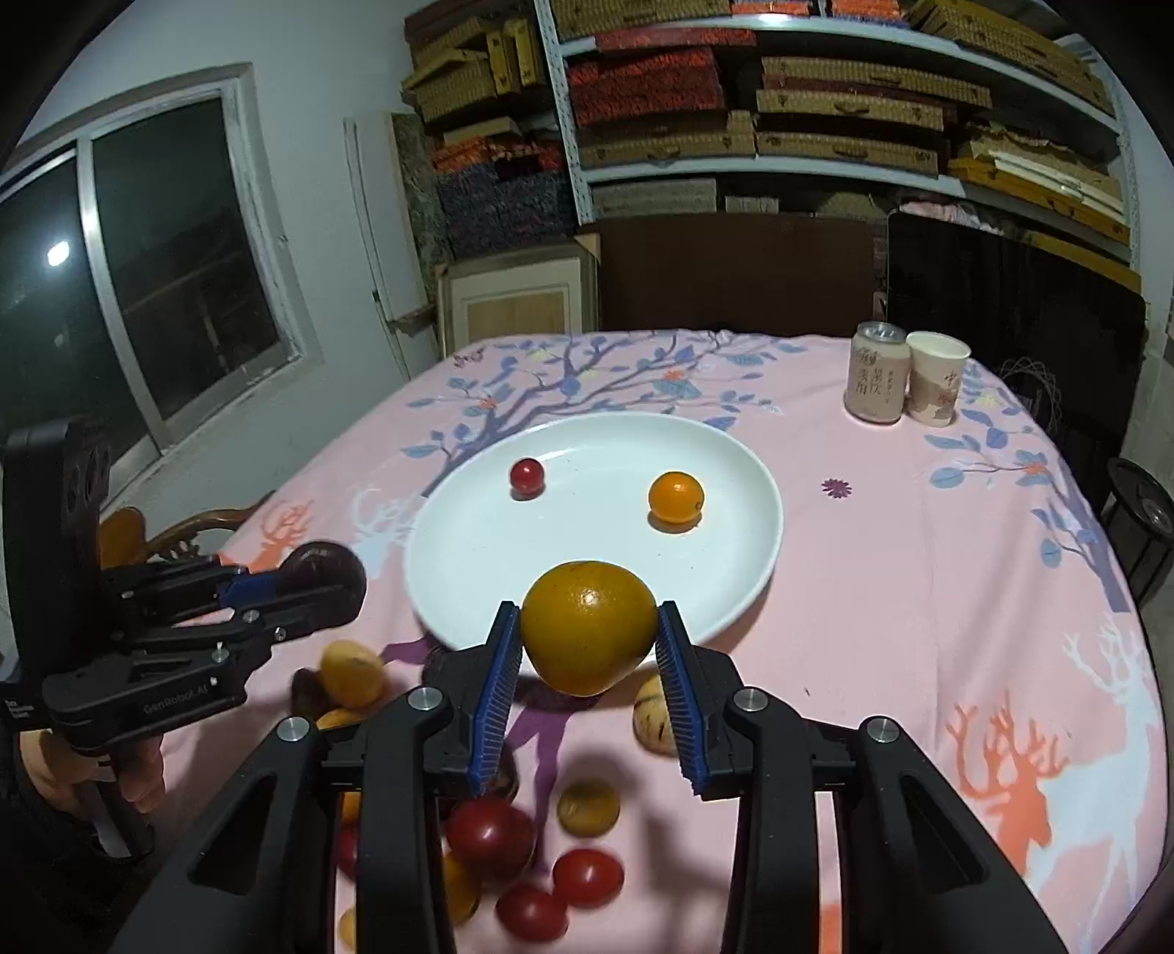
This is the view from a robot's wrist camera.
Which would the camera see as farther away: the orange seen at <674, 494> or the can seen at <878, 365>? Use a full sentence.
Of the pair the orange seen at <674, 494> and the can seen at <878, 365>, the one farther out is the can.
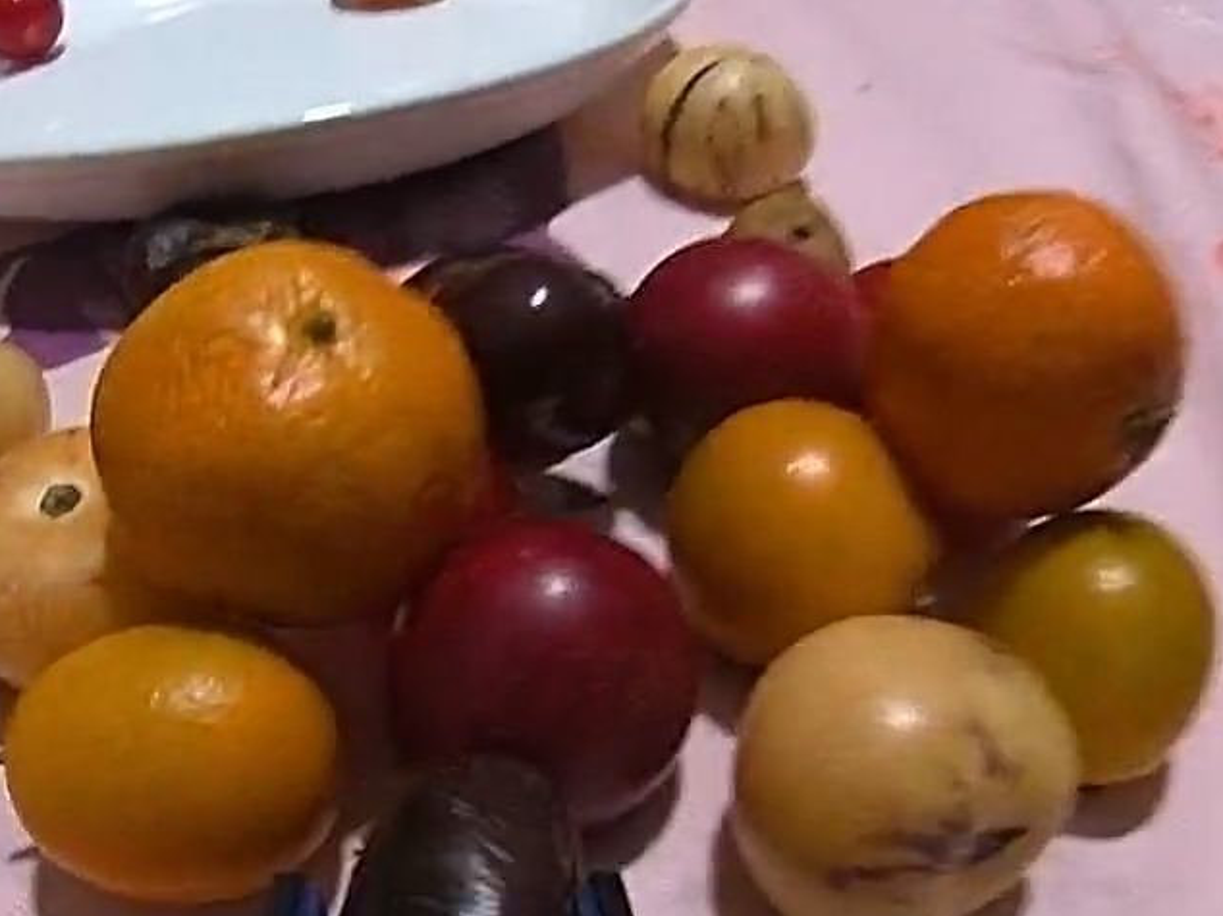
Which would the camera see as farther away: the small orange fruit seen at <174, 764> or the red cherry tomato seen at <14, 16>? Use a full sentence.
Of the pair the small orange fruit seen at <174, 764> and the red cherry tomato seen at <14, 16>, the one farther out is the red cherry tomato.
